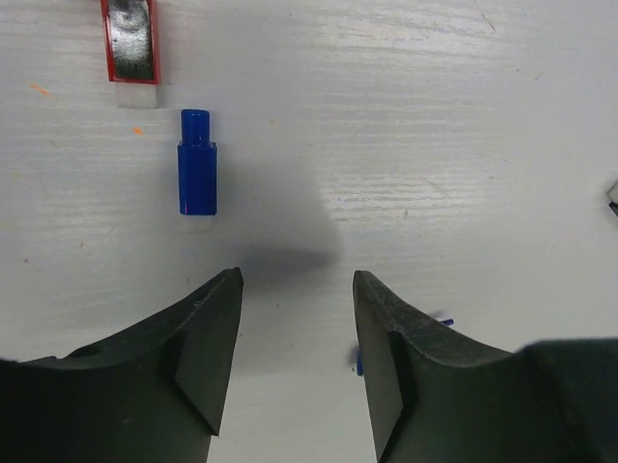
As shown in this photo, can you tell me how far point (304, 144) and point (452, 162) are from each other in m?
0.06

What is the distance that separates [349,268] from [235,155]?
66 mm

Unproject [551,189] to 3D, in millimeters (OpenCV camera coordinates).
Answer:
(107, -19, 169)

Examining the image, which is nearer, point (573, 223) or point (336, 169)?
point (336, 169)

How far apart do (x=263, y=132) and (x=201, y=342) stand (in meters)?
0.07

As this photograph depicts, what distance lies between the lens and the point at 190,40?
119mm

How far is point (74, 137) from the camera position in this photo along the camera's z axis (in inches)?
4.83

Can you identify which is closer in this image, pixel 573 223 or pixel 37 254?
pixel 37 254

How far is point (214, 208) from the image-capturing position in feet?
0.42

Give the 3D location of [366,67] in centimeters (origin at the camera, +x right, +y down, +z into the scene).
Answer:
(2.0, -5.6, 13.3)

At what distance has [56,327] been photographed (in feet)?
0.48

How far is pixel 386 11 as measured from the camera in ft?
0.42

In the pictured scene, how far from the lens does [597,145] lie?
165mm

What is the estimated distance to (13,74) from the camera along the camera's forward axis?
0.11m

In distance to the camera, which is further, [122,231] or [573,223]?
[573,223]

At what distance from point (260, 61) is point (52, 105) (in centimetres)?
6.5

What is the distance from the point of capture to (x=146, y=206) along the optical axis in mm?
136

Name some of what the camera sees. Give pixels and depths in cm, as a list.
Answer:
- white table [439, 110]: 14.5 cm
- red cap [130, 37]: 10.7 cm
- loose blue cap [197, 175]: 12.4 cm
